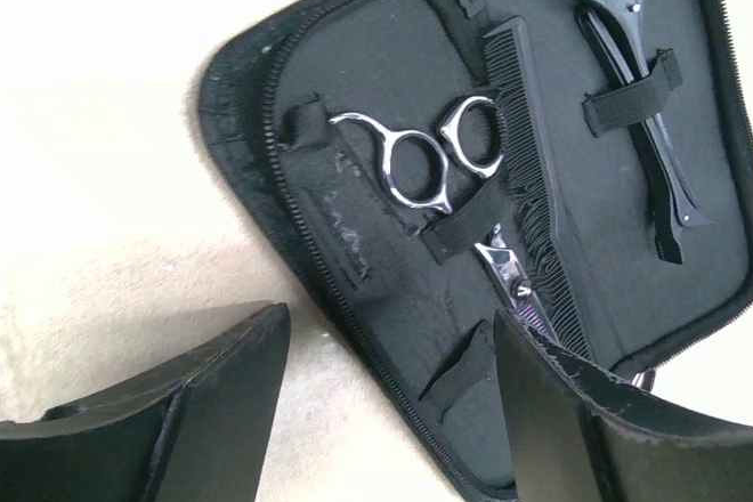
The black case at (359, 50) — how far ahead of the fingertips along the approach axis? 0.058 meters
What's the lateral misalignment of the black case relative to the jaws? left by 0.009 meters
